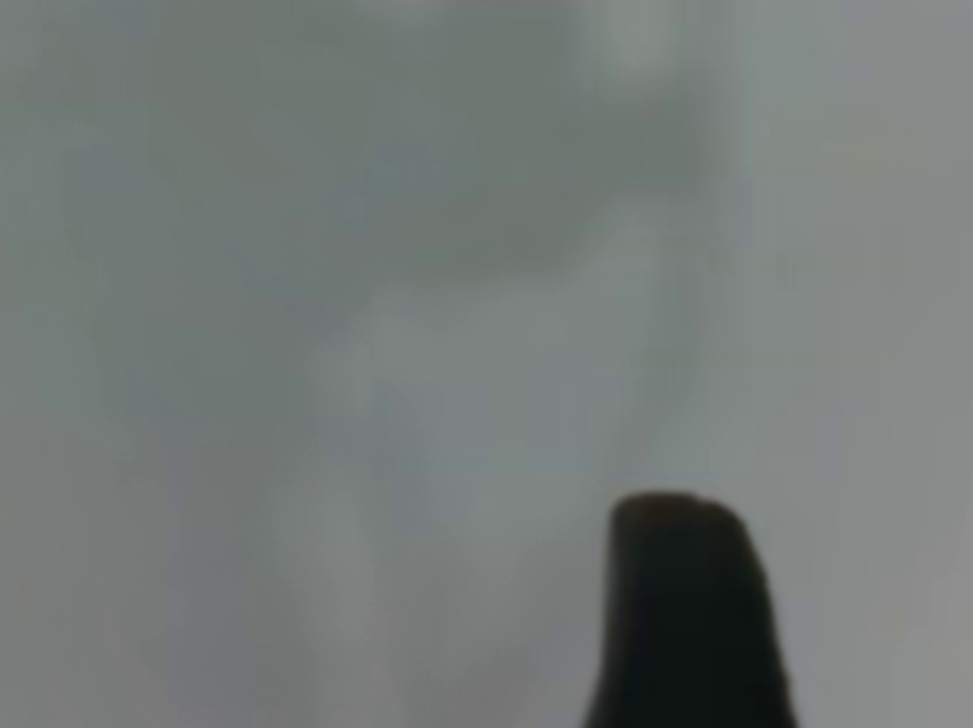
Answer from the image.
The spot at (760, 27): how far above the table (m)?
0.000

